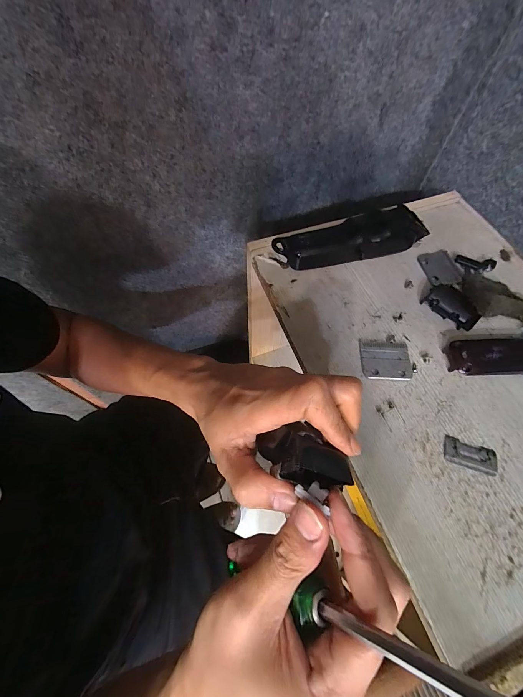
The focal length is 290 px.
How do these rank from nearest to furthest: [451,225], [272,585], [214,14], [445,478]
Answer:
[272,585] < [445,478] < [214,14] < [451,225]

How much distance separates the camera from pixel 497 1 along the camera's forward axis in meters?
0.32

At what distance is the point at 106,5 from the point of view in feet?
0.76

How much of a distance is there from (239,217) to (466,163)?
33.1cm

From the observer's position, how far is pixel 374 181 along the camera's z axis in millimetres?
502

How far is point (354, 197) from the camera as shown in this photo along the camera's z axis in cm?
50.9

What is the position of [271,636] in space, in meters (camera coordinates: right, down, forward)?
(0.005, 0.140, 0.138)

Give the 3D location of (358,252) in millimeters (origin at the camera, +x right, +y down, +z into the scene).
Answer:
(104, -103, 306)

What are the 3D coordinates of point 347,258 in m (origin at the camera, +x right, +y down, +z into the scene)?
(0.096, -0.099, 0.316)

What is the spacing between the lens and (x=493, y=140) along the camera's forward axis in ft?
1.19

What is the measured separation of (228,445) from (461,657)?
0.20 metres

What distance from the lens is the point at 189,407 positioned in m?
0.24

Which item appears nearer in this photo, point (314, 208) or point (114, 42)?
point (114, 42)

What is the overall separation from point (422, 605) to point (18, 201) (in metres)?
0.54

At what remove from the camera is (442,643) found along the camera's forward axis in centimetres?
18.3

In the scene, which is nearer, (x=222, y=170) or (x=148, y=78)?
(x=148, y=78)

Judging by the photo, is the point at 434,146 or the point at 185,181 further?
the point at 434,146

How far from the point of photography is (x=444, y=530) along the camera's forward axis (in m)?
0.21

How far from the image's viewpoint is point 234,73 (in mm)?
301

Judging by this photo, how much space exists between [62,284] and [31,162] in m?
0.19

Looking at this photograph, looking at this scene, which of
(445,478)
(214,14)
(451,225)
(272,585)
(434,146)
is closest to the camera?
(272,585)

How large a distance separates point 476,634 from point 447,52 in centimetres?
60.2

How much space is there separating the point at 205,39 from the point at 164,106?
70 mm
